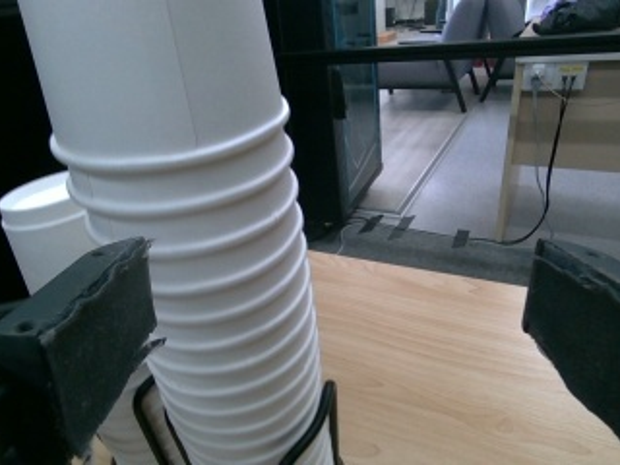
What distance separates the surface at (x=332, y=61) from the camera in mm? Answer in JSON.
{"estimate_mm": 1211}
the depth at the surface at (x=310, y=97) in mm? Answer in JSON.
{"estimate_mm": 1507}
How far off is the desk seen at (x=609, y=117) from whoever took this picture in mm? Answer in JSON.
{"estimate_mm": 1310}
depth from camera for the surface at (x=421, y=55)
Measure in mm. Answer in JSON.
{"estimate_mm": 1096}
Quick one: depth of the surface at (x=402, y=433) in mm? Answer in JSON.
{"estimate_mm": 349}
